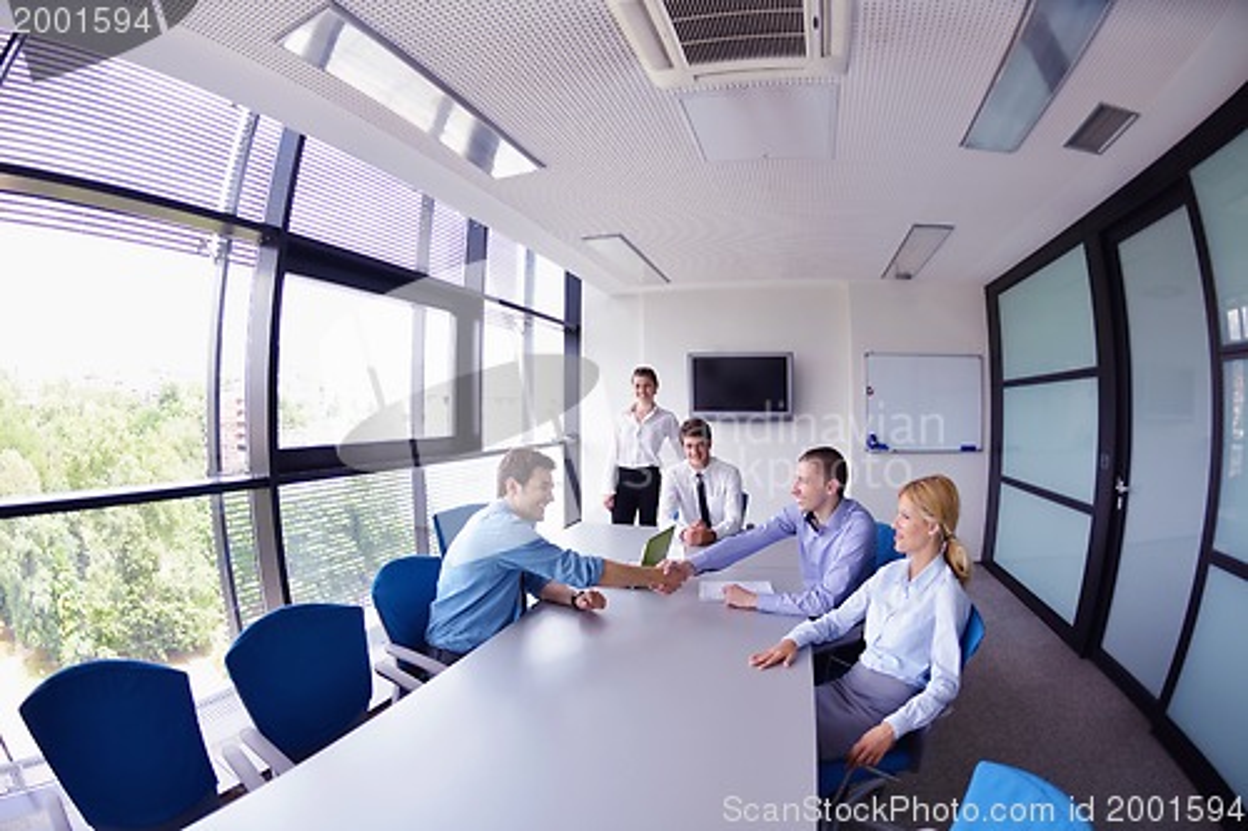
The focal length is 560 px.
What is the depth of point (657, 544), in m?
2.455
